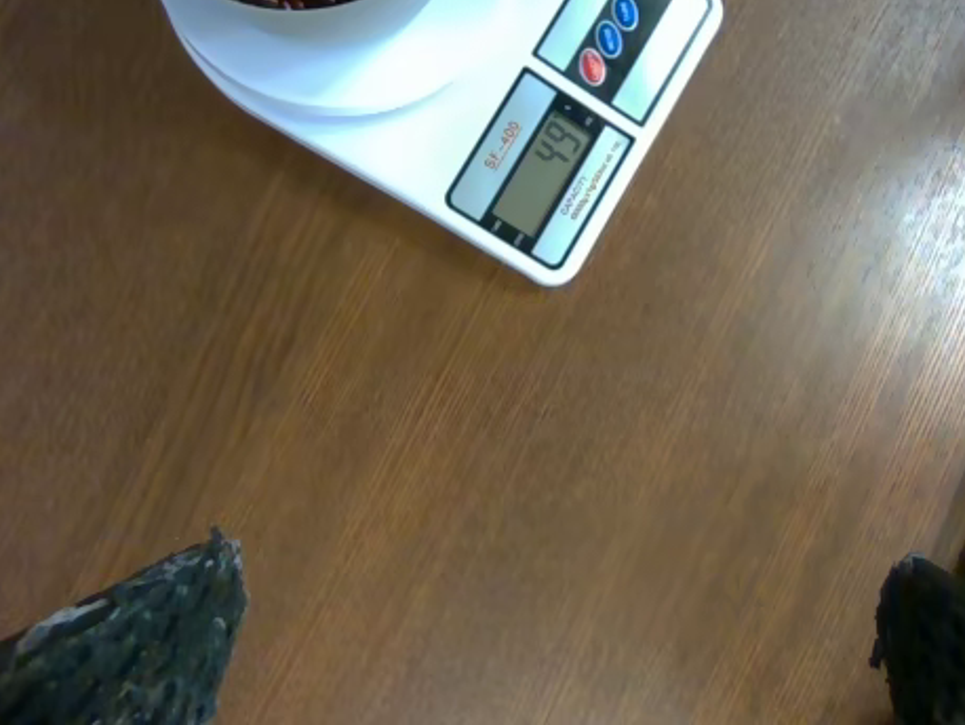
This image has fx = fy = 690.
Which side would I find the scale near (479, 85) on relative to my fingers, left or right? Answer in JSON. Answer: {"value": "left"}
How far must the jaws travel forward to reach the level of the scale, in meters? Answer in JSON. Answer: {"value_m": 0.229}
